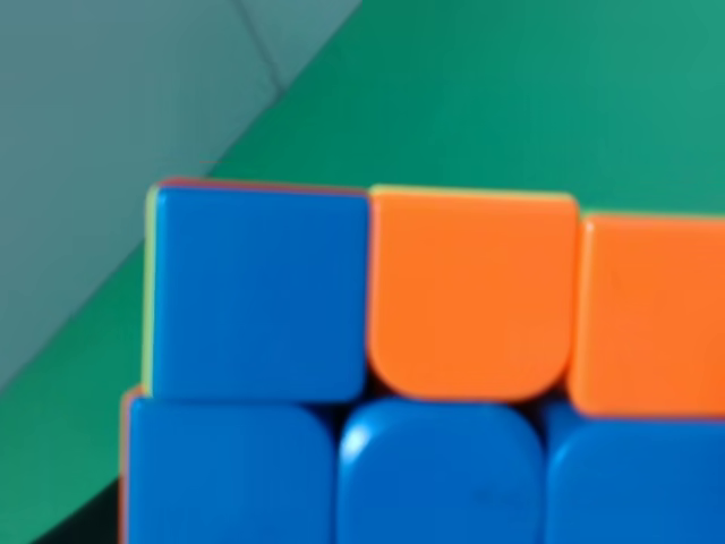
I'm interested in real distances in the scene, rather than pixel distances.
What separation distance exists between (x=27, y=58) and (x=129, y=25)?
7.7 cm

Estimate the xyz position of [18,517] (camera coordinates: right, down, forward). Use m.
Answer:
(-0.215, 0.156, 0.436)

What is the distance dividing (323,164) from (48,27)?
0.692ft

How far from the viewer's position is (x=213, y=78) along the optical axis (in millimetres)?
557

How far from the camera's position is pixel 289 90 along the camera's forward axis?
611mm

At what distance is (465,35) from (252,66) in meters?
0.18

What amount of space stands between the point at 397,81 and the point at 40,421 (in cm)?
37.6

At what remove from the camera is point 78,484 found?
1.437 ft

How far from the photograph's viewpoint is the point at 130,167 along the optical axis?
527mm

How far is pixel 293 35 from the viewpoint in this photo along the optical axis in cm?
60.5

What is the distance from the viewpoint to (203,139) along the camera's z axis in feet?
1.86

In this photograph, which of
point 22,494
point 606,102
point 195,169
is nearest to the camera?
point 22,494

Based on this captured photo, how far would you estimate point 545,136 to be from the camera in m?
0.50

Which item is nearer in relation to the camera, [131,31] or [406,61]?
[131,31]

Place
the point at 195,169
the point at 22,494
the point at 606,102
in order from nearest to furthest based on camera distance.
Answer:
the point at 22,494 < the point at 606,102 < the point at 195,169

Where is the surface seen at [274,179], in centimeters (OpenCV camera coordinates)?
(-7.0, -7.1, 55.2)

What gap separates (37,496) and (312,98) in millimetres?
369

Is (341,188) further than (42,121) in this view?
Yes

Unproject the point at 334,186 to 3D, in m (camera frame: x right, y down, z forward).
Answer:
(-0.021, -0.063, 0.530)

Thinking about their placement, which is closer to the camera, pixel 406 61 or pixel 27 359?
pixel 27 359

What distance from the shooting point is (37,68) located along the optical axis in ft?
1.48

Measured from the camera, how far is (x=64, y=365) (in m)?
0.50

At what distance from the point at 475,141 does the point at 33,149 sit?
12.18 inches
